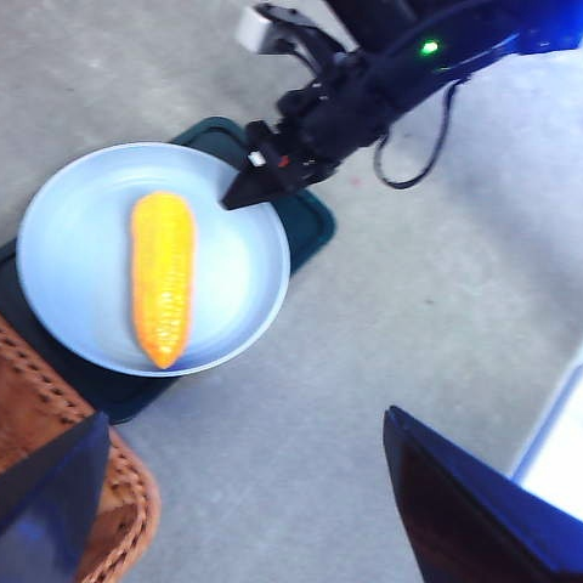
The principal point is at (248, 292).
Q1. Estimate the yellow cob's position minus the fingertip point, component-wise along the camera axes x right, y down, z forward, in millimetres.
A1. (-66, -85, 293)

